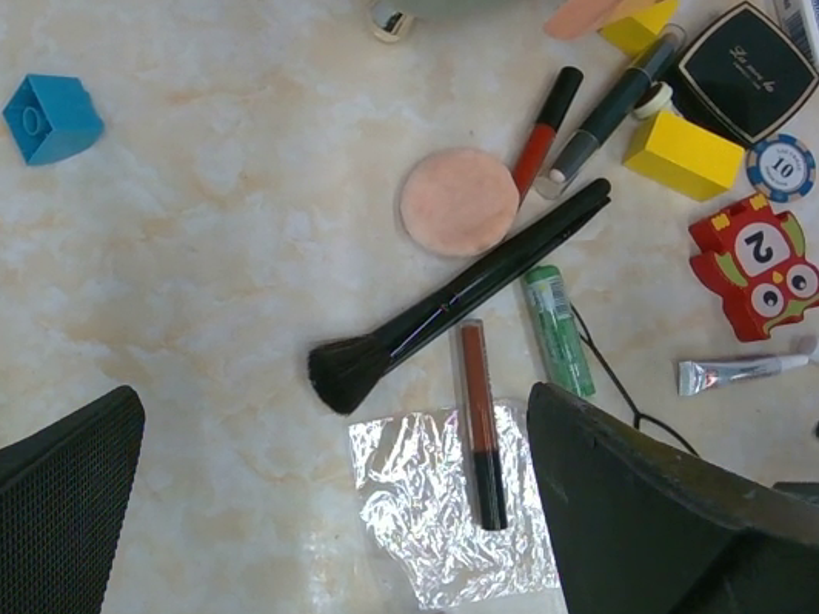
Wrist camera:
Planning a pinch grasp on the blue block at 53,120: how wide is it?
4.4 cm.
Checking: how far is the blue block at 53,120 from my camera right now?
31.1 cm.
For the log: distance between the blue block at 53,120 and the long black brush at 353,360?
18.2 cm.
